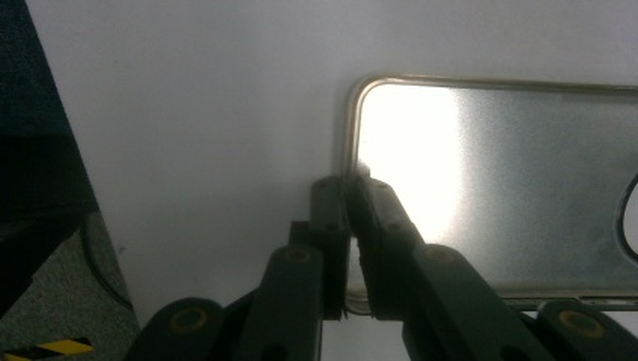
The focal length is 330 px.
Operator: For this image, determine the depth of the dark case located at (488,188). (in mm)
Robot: 112 mm, roughly.
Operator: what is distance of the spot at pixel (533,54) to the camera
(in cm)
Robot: The spot at pixel (533,54) sits about 9.9 cm away.
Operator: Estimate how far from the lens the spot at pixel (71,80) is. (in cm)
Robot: Somewhere near 9.2 cm.
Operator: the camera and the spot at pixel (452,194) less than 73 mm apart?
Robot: nope
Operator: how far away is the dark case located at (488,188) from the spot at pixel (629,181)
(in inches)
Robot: Just about 2.0 in.
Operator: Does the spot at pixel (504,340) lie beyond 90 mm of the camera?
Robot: nope
